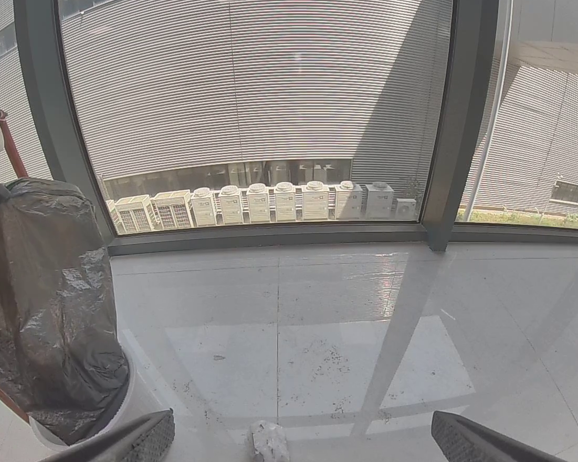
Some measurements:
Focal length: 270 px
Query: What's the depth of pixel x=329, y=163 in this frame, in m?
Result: Approx. 1.074 metres
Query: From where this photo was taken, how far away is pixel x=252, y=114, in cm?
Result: Approx. 98.4 centimetres
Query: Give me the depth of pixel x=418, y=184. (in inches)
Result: Approx. 43.8 inches
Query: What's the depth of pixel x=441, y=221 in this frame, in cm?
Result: Approx. 100.5 centimetres
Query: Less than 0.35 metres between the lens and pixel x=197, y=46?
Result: No
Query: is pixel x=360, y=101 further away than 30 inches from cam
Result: Yes
